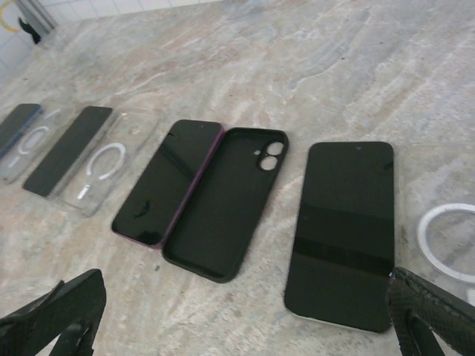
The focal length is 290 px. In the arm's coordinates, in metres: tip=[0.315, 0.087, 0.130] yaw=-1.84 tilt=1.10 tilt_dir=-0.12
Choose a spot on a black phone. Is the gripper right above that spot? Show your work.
Black phone: at (75, 140)
Where the gripper would land: (301, 336)
Offset right in the image ≈ -0.274 m
Offset up in the image ≈ 0.243 m
Image right, in the arm's axes = (cos(yaw), sin(yaw)) = (cos(-1.84), sin(-1.84)) = (-0.266, -0.964)
Image up, in the arm's axes = (-sin(yaw), cos(yaw)) = (0.964, -0.266)
Move = offset right × image right + offset up × image up = -0.274 × (-0.266, -0.964) + 0.243 × (0.964, -0.266) = (0.307, 0.199) m
Goal = tip + move = (0.315, 0.087) + (0.307, 0.199) = (0.622, 0.286) m
Distance to move = √(0.307² + 0.199²) = 0.366 m
Lined up (within 0.02 m)? 0.366 ≥ 0.02, so no
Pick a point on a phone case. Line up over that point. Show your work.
Phone case: at (208, 241)
Where the gripper would land: (301, 336)
Offset right in the image ≈ -0.069 m
Offset up in the image ≈ 0.074 m
Image right, in the arm's axes = (cos(yaw), sin(yaw)) = (cos(-1.84), sin(-1.84)) = (-0.266, -0.964)
Image up, in the arm's axes = (-sin(yaw), cos(yaw)) = (0.964, -0.266)
Move = offset right × image right + offset up × image up = -0.069 × (-0.266, -0.964) + 0.074 × (0.964, -0.266) = (0.090, 0.047) m
Goal = tip + move = (0.315, 0.087) + (0.090, 0.047) = (0.405, 0.134) m
Distance to move = √(0.090² + 0.047²) = 0.102 m
Lined up already (within 0.02 m)? 0.102 ≥ 0.02, so no
